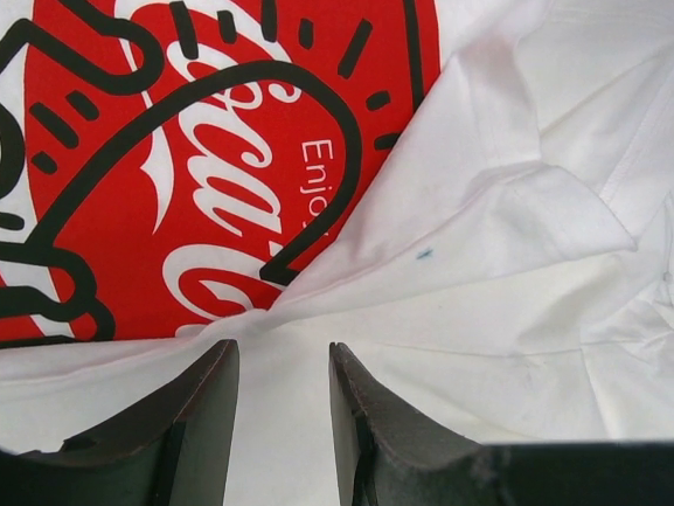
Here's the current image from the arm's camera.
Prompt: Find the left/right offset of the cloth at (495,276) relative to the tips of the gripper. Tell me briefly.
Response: Close to 10.5 cm to the right.

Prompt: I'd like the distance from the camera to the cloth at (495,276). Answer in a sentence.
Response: Its depth is about 23.2 cm.

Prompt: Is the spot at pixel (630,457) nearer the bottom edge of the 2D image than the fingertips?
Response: Yes.

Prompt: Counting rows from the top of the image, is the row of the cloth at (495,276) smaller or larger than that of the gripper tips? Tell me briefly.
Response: The row number is smaller for the cloth at (495,276).

